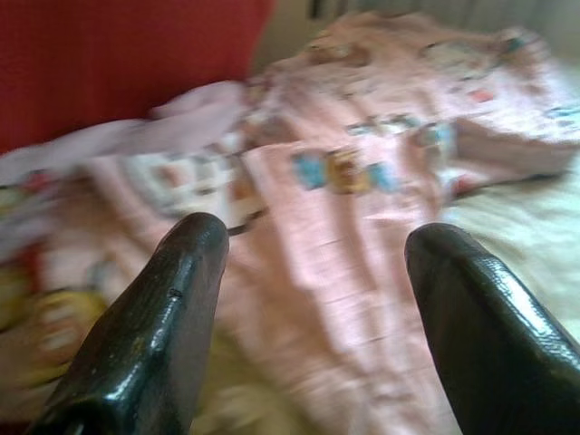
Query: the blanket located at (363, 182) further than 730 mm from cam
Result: No
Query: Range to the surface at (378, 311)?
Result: 362 mm
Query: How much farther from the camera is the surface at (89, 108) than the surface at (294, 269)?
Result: 113 mm
